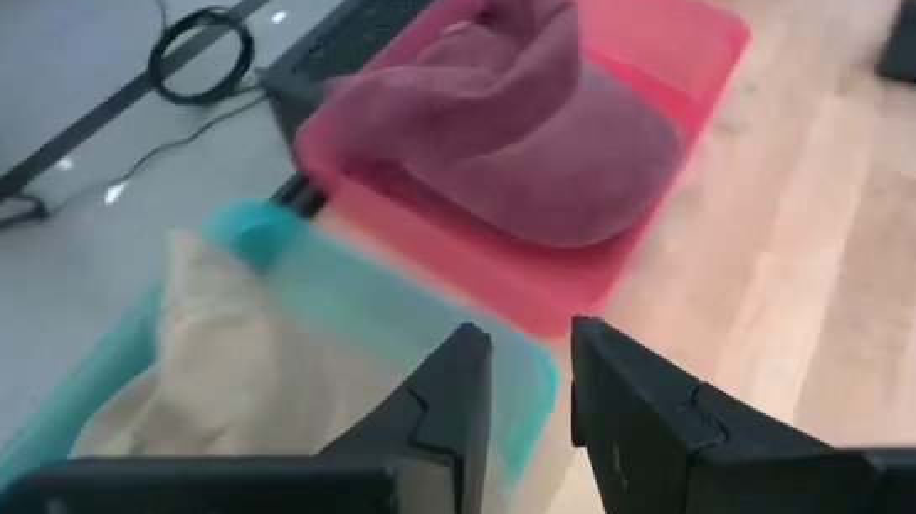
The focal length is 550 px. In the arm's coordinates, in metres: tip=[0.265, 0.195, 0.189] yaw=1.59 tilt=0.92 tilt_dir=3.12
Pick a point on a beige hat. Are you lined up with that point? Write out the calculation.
Beige hat: at (244, 356)
Spot straight below the gripper: (476, 483)
Gap right in the picture ≈ -0.102 m
Gap up in the picture ≈ 0.037 m
Picture right, in the arm's axes = (cos(yaw), sin(yaw)) = (cos(1.59), sin(1.59)) = (-0.019, 1.000)
Picture up, in the arm's axes = (-sin(yaw), cos(yaw)) = (-1.000, -0.019)
Move = gap right · picture right + gap up · picture up = -0.102 · (-0.019, 1.000) + 0.037 · (-1.000, -0.019) = (-0.035, -0.103) m
Target = tip + move = (0.265, 0.195) + (-0.035, -0.103) = (0.230, 0.092) m
Length of the move = √((-0.035)² + (-0.103)²) = 0.109 m
Lined up (within 0.02 m)? 0.109 ≥ 0.02, so no
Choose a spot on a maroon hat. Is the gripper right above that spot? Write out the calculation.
Maroon hat: at (511, 121)
Spot straight below the gripper: (476, 483)
Gap right in the picture ≈ 0.014 m
Gap up in the picture ≈ 0.168 m
Picture right, in the arm's axes = (cos(yaw), sin(yaw)) = (cos(1.59), sin(1.59)) = (-0.019, 1.000)
Picture up, in the arm's axes = (-sin(yaw), cos(yaw)) = (-1.000, -0.019)
Move = gap right · picture right + gap up · picture up = 0.014 · (-0.019, 1.000) + 0.168 · (-1.000, -0.019) = (-0.168, 0.011) m
Target = tip + move = (0.265, 0.195) + (-0.168, 0.011) = (0.097, 0.206) m
Length of the move = √((-0.168)² + 0.011²) = 0.168 m
Lined up (within 0.02 m)? 0.168 ≥ 0.02, so no
